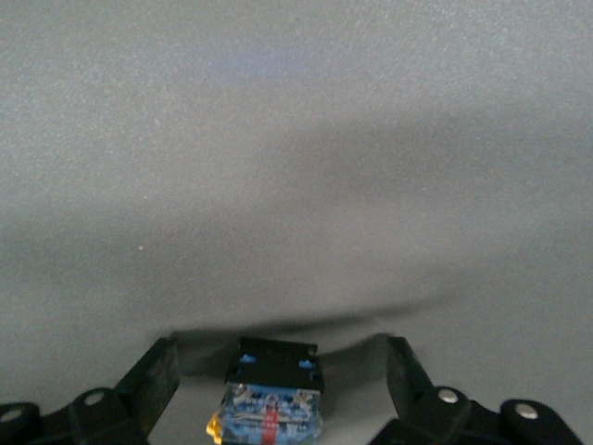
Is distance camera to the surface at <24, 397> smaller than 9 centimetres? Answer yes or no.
no
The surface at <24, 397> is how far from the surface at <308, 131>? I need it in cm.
16.5 centimetres
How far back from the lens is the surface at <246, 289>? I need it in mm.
144 millimetres
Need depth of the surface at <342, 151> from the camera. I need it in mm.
131 millimetres
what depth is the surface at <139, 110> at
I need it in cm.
12.7 centimetres
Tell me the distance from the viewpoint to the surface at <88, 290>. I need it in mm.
143 millimetres
